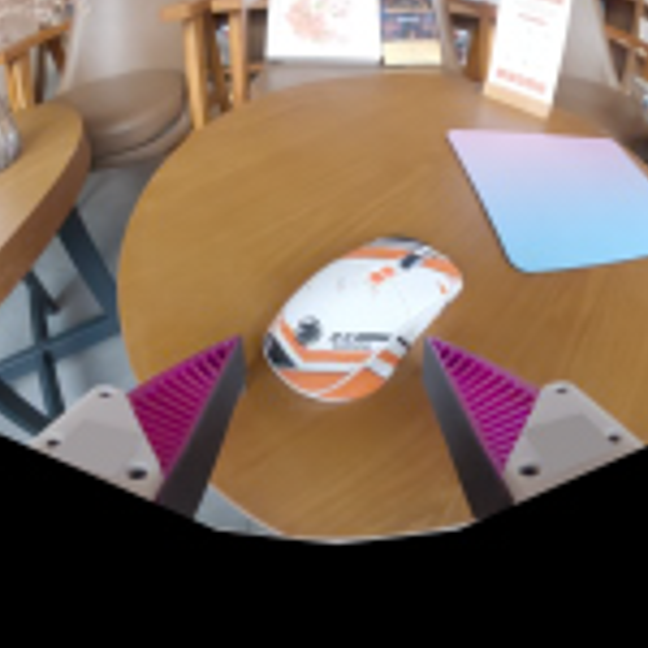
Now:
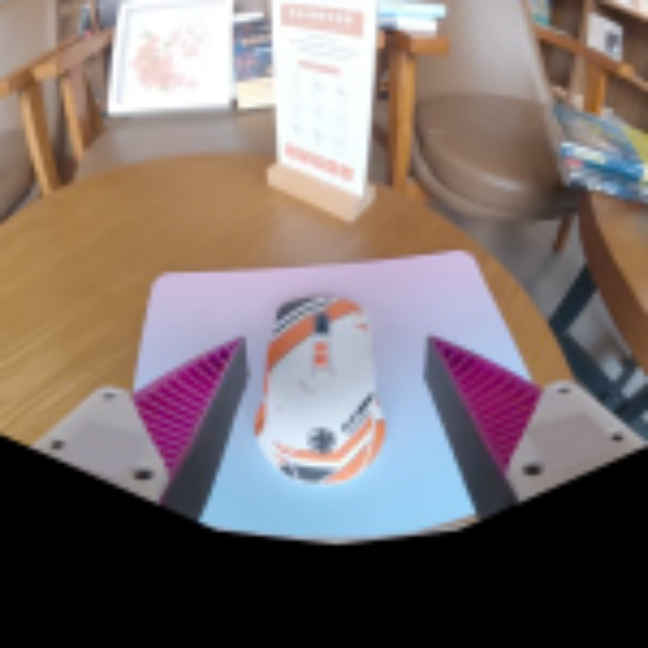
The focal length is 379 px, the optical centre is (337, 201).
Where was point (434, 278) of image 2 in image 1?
[601, 149]
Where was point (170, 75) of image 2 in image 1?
[322, 30]
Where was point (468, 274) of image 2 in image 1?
[617, 150]
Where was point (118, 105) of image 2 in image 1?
[275, 50]
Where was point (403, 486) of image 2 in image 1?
[633, 230]
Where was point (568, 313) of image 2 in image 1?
hidden
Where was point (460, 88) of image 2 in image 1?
hidden
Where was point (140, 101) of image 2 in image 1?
[295, 49]
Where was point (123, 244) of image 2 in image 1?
[399, 114]
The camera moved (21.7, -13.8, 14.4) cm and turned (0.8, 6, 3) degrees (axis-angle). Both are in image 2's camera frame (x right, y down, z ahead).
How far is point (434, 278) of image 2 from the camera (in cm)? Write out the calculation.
Match in image 1: (601, 149)
Lens distortion: too large to triangulate
Depth ≈ 28.8 cm
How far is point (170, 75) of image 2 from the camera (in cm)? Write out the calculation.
Match in image 1: (322, 30)
Lens distortion: too large to triangulate
Depth ≈ 75.1 cm
